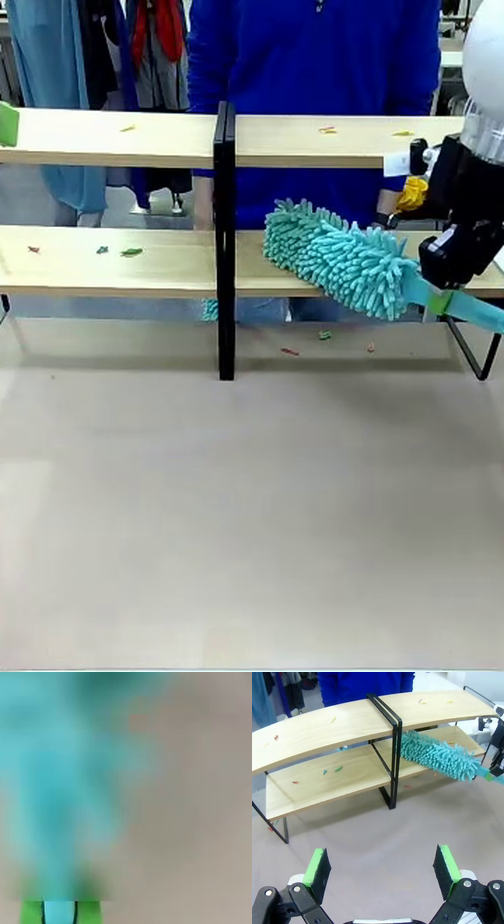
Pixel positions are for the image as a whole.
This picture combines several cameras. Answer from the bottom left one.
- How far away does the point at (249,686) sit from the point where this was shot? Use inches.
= 13.5
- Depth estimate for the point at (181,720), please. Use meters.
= 0.349
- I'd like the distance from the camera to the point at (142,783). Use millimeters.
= 366
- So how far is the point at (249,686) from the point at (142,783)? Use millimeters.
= 128
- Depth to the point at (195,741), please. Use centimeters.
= 35.6
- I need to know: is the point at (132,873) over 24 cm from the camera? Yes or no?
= yes
